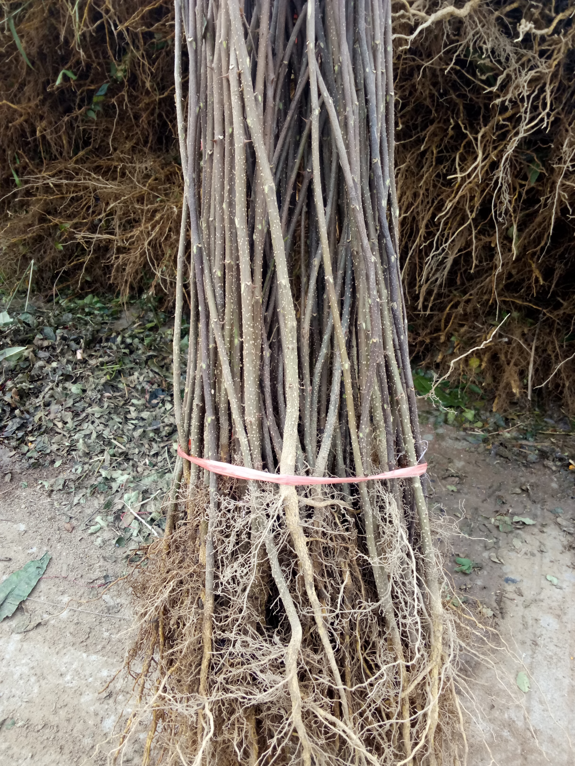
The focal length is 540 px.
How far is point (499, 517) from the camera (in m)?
0.937
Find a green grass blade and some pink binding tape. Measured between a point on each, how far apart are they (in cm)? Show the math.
Green grass blade: pixel (18, 41), depth ≈ 98.1 cm
Pink binding tape: pixel (293, 479), depth ≈ 48.8 cm
Offset in the image plane ≈ 86.7 cm
Depth offset = 98.1 − 48.8 = 49.3 cm
Total distance = √(offset in the image plane² + depth offset²) = √(86.7² + 49.3²) = 99.7 cm
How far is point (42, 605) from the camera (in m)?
0.779
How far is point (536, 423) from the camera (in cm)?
111.5
